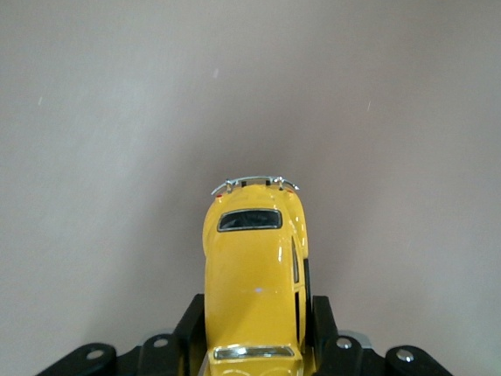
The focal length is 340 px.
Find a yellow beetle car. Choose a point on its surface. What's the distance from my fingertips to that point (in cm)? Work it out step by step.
Where the fingertips would meet: pixel (261, 312), depth ≈ 16.4 cm
Yellow beetle car: pixel (253, 233), depth ≈ 14.5 cm
Forward = object depth - fingertip depth = 14.5 - 16.4 = -1.9 cm
Right of the fingertips ≈ -0.2 cm
Down from the fingertips ≈ -4.2 cm
Distance = √(forward² + right² + down²) = √((-1.9)² + (-0.2)² + (-4.2)²) = 4.6 cm
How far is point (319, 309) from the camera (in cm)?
14.3
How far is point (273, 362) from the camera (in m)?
0.129
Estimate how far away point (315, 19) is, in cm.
36.3
